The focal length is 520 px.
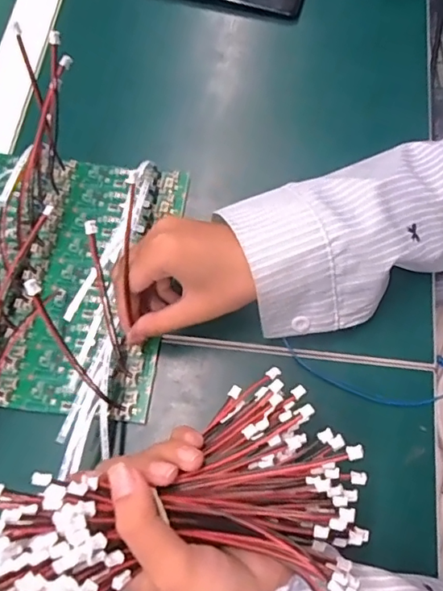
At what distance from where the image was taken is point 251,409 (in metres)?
0.279

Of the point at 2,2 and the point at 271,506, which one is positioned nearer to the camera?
the point at 271,506

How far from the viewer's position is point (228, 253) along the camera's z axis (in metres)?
0.315

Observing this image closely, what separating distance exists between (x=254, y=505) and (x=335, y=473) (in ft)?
0.140

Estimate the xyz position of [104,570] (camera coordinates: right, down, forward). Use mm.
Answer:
(-50, 118, 230)

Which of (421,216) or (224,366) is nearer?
(421,216)

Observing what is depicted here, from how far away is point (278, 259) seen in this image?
1.053 feet

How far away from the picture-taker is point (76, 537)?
22.5cm

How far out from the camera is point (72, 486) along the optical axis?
23.7cm

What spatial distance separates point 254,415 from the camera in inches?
10.83

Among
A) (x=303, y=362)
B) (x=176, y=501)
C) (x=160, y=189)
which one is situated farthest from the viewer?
(x=160, y=189)

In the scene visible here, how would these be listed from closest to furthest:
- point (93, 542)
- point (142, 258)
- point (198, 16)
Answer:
1. point (93, 542)
2. point (142, 258)
3. point (198, 16)

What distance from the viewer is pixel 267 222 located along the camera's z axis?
0.331 m

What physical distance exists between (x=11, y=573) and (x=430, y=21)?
1.652 feet

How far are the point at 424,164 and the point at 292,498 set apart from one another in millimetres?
235

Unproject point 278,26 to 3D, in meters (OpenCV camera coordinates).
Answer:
(0.054, -0.250, 0.474)

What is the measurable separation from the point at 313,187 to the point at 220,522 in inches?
8.39

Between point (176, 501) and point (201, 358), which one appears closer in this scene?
point (176, 501)

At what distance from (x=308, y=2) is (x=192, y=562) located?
0.472 metres

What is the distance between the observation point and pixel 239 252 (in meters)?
0.318

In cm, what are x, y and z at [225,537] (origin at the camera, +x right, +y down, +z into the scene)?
(0.3, 11.7, 25.3)

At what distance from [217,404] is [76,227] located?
6.80 inches

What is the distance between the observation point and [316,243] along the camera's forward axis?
12.76 inches
